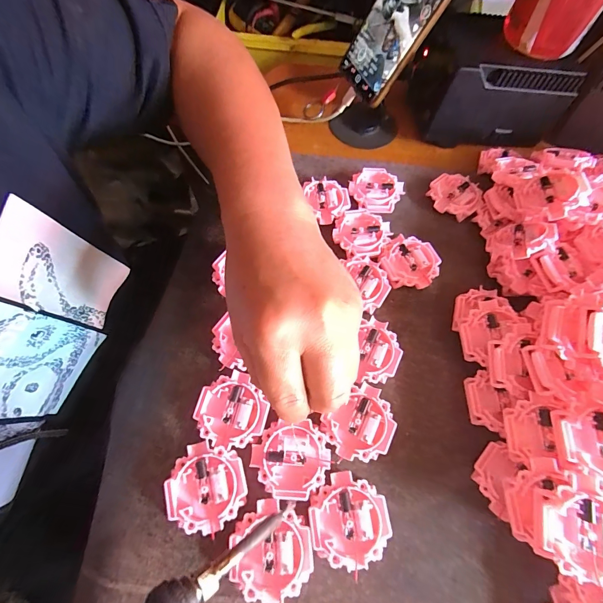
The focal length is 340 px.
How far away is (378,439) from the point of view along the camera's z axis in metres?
0.245

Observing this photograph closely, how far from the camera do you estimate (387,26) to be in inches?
12.55

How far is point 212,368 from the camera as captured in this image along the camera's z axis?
27.8 centimetres

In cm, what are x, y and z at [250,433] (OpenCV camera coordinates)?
(-3.7, 9.6, 24.6)

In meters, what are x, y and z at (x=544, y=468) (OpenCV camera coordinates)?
(0.156, 0.107, 0.218)

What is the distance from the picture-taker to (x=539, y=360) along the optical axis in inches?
9.46

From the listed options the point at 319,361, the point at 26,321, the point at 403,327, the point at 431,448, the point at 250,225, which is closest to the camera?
the point at 319,361

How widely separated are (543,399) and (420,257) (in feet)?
0.478

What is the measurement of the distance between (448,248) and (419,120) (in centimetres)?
17.3

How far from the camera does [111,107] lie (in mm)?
243

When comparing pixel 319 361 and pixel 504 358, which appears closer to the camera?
pixel 319 361

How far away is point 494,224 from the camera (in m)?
0.335

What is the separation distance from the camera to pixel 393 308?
30.4cm

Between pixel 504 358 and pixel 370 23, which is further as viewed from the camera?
pixel 370 23

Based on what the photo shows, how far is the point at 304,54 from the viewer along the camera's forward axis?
1.575ft

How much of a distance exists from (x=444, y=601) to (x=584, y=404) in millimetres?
157

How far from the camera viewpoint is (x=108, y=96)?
237mm

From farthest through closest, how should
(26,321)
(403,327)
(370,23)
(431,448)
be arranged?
(370,23) > (403,327) > (431,448) > (26,321)

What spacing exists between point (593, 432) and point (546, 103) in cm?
33.3

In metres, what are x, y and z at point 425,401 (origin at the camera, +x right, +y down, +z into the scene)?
(0.100, 0.081, 0.273)

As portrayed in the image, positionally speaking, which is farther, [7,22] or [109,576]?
[109,576]

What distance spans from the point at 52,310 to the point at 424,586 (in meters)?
0.321

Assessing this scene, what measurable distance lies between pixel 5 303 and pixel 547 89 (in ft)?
1.661
